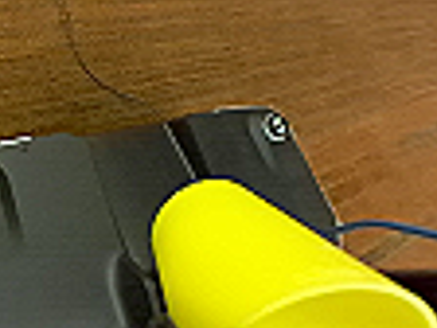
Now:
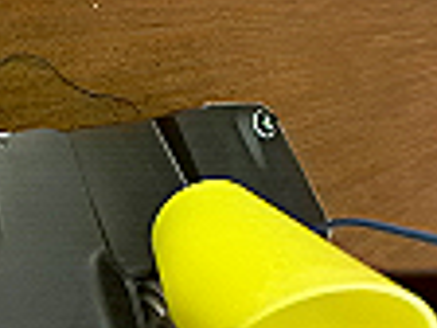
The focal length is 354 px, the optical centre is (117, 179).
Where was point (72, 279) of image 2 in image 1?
[91, 280]
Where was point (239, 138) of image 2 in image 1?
[251, 142]
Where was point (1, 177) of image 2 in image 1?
[23, 181]
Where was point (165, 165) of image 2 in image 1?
[177, 166]
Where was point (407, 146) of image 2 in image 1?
[417, 148]
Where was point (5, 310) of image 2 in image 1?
[28, 310]
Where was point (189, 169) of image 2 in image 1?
[200, 170]
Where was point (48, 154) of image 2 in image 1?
[67, 158]
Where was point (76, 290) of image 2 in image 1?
[95, 291]
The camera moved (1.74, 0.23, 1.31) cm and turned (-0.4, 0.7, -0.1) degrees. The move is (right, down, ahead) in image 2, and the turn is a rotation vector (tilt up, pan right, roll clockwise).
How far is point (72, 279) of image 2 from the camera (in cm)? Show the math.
In image 1: (91, 280)
Lens distortion: small
Without the rotation = (91, 280) rotated by (0.4, -0.7, 0.1) degrees = (87, 277)
Shift in x = 87 - 72 = 15 px
Pixels from centre = 87 - 117 = -30 px
Depth = (focal length × move right - pixels from centre × move ahead) / shift = (354 × 1.74 - (-30) × 1.31) / 15 = (615.96 - (-39.3)) / 15 = 655.26 / 15 = 43.7 cm
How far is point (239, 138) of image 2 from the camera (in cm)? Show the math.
In image 1: (251, 142)
Lens distortion: small
Without the rotation = (251, 142) rotated by (0.4, -0.7, 0.1) degrees = (246, 140)
Shift in x = 246 - 239 = 7 px, too small to triangulate
Depth ≈ 63.3 cm
